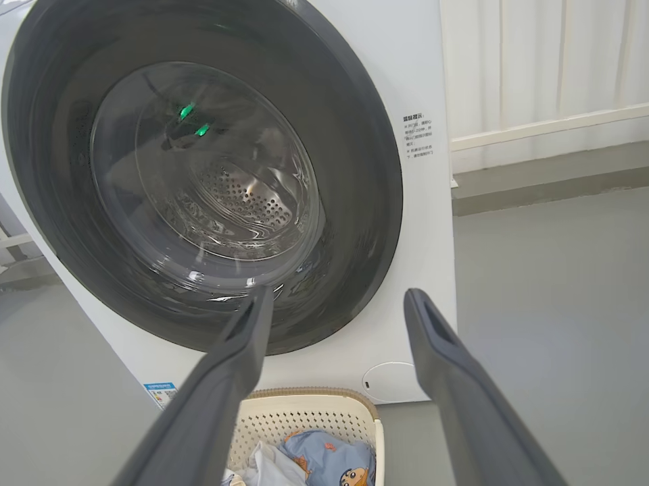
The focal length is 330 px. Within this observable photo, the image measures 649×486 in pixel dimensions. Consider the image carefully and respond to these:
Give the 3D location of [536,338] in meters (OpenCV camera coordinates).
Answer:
(0.416, 0.188, 0.642)

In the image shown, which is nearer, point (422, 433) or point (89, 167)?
point (89, 167)

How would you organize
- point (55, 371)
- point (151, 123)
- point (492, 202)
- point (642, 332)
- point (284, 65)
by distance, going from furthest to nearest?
point (492, 202) → point (55, 371) → point (642, 332) → point (151, 123) → point (284, 65)

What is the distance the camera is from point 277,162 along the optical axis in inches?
16.29

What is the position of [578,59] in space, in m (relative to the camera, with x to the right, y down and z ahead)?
(0.810, -0.588, 1.018)

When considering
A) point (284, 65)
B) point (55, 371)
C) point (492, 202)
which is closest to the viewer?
point (284, 65)

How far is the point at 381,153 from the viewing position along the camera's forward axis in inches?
12.48

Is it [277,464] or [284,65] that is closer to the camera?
[284,65]

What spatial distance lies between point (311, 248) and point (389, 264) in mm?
101

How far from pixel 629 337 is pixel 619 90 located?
0.89 metres

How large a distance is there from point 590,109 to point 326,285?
1.24 m

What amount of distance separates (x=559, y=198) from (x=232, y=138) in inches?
45.74

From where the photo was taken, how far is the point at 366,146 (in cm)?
31.9

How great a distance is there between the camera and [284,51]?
293 mm

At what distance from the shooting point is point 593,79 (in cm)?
104.2

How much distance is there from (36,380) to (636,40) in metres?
2.02

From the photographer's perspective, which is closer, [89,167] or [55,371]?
[89,167]

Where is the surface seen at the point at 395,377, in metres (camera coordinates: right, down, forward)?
(0.113, 0.216, 0.530)

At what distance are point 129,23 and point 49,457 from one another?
0.82 metres

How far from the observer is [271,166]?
0.42m

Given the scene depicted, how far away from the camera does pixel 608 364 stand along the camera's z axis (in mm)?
555

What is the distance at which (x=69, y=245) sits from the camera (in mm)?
426

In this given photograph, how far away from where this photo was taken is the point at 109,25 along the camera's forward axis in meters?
0.30
